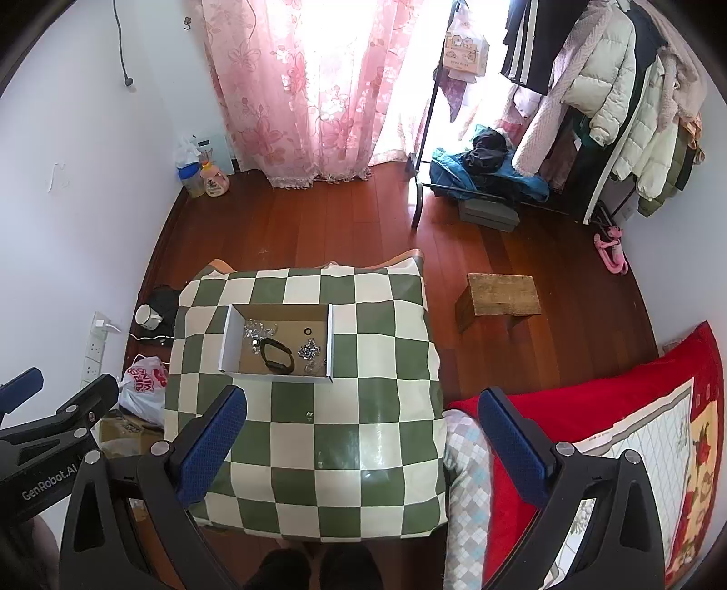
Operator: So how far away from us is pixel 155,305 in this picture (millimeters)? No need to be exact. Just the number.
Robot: 1001
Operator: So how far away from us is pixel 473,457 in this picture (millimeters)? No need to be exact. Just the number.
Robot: 444
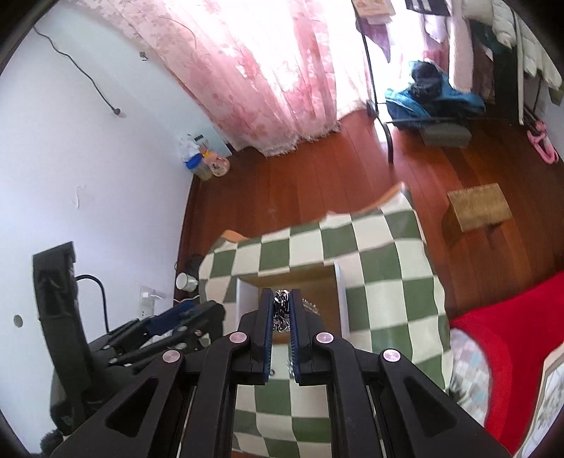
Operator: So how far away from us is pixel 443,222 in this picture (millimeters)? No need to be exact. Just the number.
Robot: 716
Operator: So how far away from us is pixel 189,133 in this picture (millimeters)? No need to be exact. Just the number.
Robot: 1314
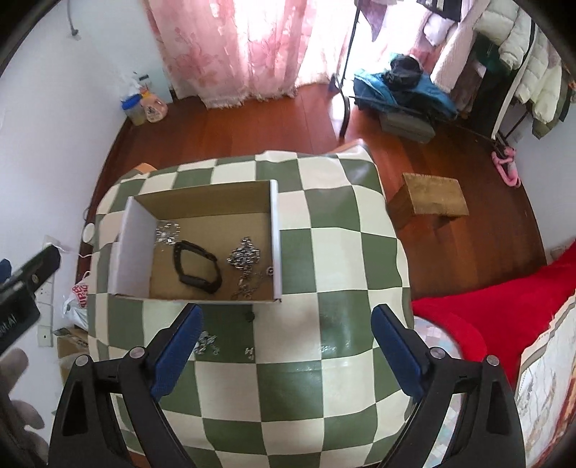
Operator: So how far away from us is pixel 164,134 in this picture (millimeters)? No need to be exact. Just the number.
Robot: 980
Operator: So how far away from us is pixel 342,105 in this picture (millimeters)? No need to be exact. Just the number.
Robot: 1050
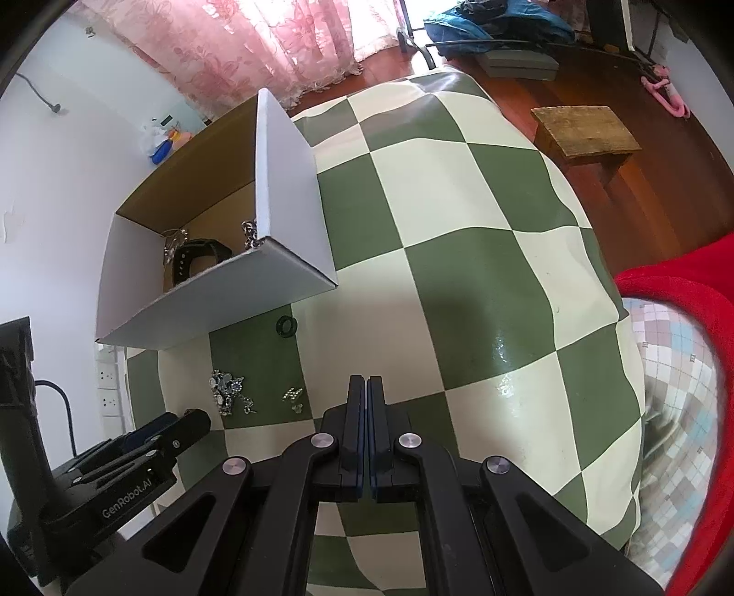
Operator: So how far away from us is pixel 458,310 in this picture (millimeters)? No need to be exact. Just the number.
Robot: 140
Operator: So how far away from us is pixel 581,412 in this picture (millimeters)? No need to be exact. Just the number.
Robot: 123
